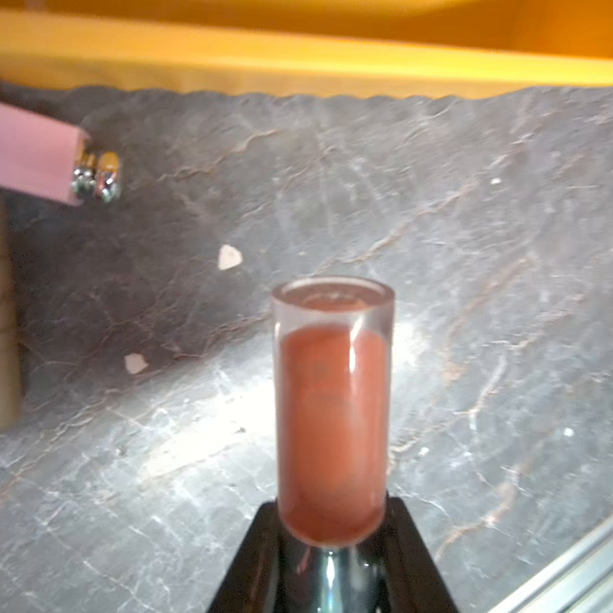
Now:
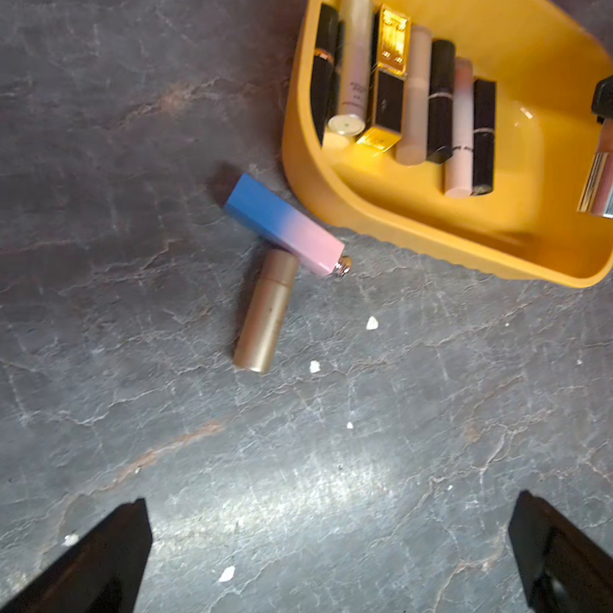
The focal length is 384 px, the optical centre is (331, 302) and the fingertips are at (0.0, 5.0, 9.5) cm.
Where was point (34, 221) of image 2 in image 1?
out of view
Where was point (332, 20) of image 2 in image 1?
out of view
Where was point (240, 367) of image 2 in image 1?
out of view
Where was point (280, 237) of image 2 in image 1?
out of view
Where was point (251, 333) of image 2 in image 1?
out of view
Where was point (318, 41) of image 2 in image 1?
out of view
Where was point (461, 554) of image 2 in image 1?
[452, 521]
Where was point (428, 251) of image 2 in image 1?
[300, 88]
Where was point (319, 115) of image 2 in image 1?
out of view
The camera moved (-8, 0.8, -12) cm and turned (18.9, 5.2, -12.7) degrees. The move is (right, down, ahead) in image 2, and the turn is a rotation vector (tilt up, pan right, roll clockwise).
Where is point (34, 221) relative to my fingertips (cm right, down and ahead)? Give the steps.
Match in image 1: out of view, so can't triangulate
Estimated depth ≈ 18.2 cm
Right of the camera ≈ -14.1 cm
Down from the camera ≈ -3.6 cm
Offset = (right, down, depth) - fingertips = (-14.1, -3.6, 18.2) - (0.0, 5.0, 9.5) = (-14.1, -8.6, 8.7) cm
Would closing now pinch that exact spot? no
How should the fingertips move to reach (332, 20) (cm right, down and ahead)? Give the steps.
Match in image 1: out of view, so can't triangulate
Estimated depth ≈ 23.0 cm
Right of the camera ≈ 0.1 cm
Down from the camera ≈ -15.9 cm
Offset = (right, down, depth) - fingertips = (0.1, -15.9, 23.0) - (0.0, 5.0, 9.5) = (0.1, -20.9, 13.5) cm
Would closing now pinch that exact spot? no
